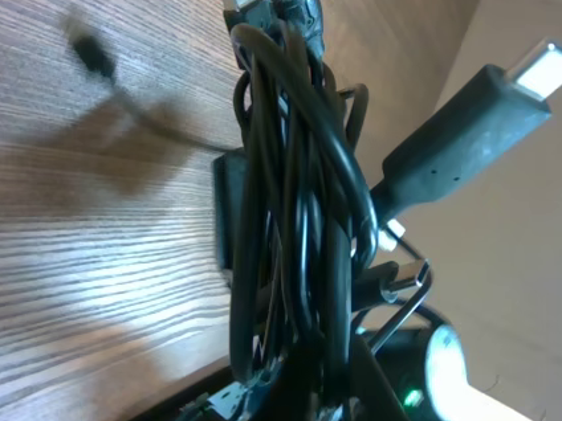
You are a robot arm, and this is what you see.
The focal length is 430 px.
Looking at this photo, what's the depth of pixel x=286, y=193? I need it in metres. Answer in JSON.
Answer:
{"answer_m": 0.094}
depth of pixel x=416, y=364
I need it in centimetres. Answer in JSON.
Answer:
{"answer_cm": 25.6}
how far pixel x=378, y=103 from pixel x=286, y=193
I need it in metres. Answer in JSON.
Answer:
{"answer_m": 0.556}
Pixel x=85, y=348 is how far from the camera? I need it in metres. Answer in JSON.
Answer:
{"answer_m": 0.354}
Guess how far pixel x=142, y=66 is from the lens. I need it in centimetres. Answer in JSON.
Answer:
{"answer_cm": 28.4}
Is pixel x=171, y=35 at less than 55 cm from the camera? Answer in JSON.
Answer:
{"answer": true}
